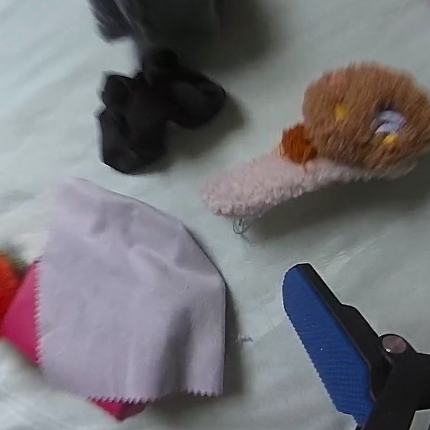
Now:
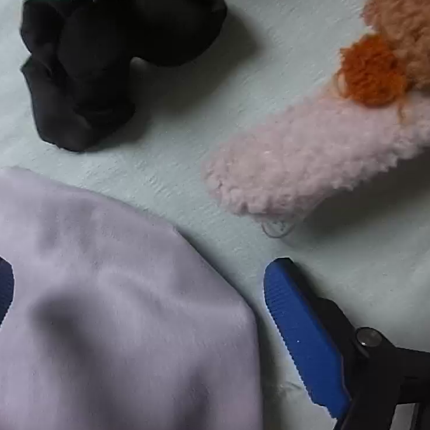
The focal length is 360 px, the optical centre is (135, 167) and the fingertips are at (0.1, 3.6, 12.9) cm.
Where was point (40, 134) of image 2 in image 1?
[102, 159]
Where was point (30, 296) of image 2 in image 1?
[82, 261]
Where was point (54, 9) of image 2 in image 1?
[125, 85]
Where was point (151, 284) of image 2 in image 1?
[163, 257]
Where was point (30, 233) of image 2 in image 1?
[87, 222]
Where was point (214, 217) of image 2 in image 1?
[205, 219]
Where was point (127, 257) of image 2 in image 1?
[150, 239]
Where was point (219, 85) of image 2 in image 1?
[218, 142]
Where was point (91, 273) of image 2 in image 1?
[125, 249]
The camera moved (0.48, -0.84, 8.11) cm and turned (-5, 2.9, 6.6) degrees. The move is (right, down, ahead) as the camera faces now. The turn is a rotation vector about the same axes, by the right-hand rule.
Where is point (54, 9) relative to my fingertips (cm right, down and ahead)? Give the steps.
In image 1: (125, 85)
Lens distortion: too large to triangulate
Depth by eye ~ 11.2 cm
Right of the camera ~ -2.8 cm
Down from the camera ~ -5.4 cm
Offset = (right, down, depth) - fingertips = (-2.8, -5.4, 11.2) - (0.1, 3.6, 12.9) = (-2.9, -9.0, -1.7) cm
If I closed now, would that point be between the fingertips? no
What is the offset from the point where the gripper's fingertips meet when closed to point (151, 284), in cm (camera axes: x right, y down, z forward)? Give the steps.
In image 1: (163, 257)
Lens distortion: small
Without the rotation = (163, 257) rotated by (5, -2.9, -6.6) degrees = (153, 221)
Disparity in y = 221 - 284 = -63 px
Pixels from centre = 221 - 167 = 54 px
Depth = (focal length * move down - pixels from centre * move ahead) / disparity = (360 * (-0.84) - 54 * 8.11) / (-63) = (-302.4 - 437.94) / (-63) = -740.34 / (-63) = 11.8 cm
Right of the camera = (x - centre x) * depth / focal length = (151 - 135) * 11.8 / 360 = 0.5 cm
Down from the camera = (y - centre y) * depth / focal length = (284 - 167) * 11.8 / 360 = 3.8 cm
Offset = (right, down, depth) - fingertips = (0.5, 3.8, 11.8) - (0.1, 3.6, 12.9) = (0.4, 0.2, -1.1) cm
If I closed now, would that point be between the fingertips? yes
